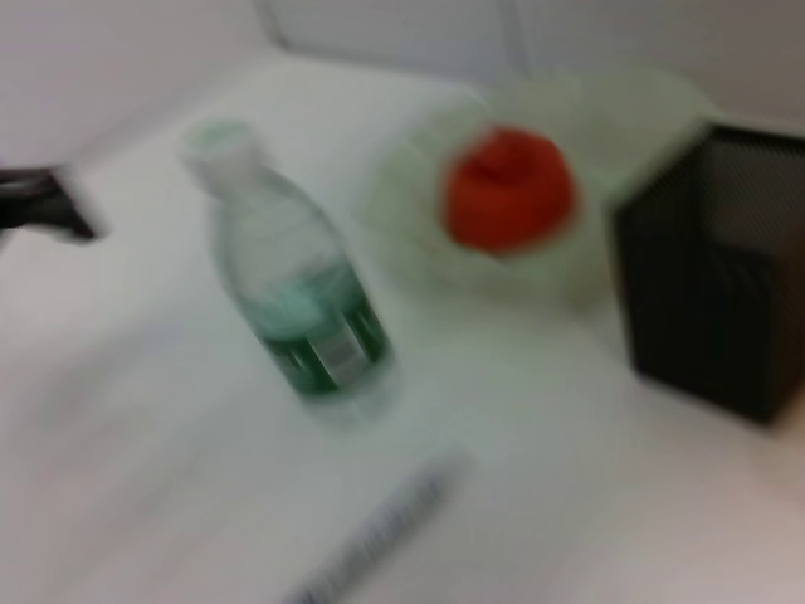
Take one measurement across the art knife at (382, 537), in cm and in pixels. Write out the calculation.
Real span ≈ 1.9 cm
Edges: (368, 521), (394, 550)
Span in pixels = sqrt((394 - 368)^2 + (550 - 521)^2) = 39 px
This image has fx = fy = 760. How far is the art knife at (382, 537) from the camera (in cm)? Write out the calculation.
Distance from the camera = focal length * real span / span in pixels = 760 * 1.9 / 39 = 37.0 cm
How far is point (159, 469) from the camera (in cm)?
42.1
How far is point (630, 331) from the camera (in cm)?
35.9
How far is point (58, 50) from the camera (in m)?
0.78
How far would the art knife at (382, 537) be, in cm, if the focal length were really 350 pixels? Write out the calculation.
Distance from the camera = focal length * real span / span in pixels = 350 * 1.9 / 39 = 17.1 cm
